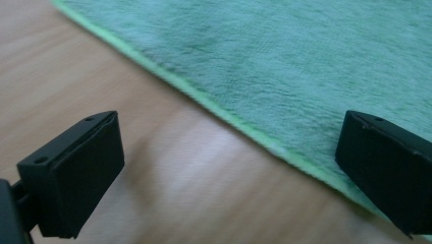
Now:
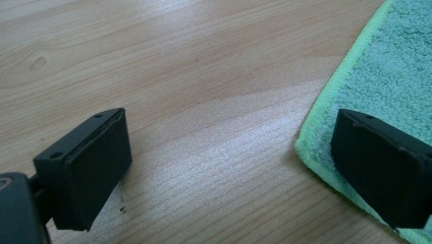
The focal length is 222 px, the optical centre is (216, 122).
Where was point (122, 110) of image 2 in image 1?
on the gripper
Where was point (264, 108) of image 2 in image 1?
[43, 44]
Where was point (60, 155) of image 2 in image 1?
on the gripper
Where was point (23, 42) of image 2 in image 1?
out of view
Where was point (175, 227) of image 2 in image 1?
out of view
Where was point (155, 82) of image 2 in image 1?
out of view
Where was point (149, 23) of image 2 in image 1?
out of view
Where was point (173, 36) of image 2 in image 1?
out of view
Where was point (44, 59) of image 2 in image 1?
out of view
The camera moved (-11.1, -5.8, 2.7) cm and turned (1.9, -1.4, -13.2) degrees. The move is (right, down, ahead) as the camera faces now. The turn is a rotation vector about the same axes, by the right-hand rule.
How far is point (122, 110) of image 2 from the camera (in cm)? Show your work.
In image 1: it moves with the camera, so can't triangulate
Depth by eye ~ 8.3 cm
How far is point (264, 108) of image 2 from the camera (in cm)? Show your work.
In image 1: (43, 44)
Lens distortion: small
Corrected for the turn = (43, 44) rotated by (-1.9, 1.4, 13.2) degrees = (74, 18)
Shift in x = 74 - 264 = -190 px
Pixels from centre = 74 - 216 = -142 px
Depth = (focal length * move right - pixels from centre * move ahead) / shift = (222 * (-11.1) - (-142) * 2.7) / (-190) = (-2464.2 - (-383.4)) / (-190) = -2080.8 / (-190) = 11.0 cm
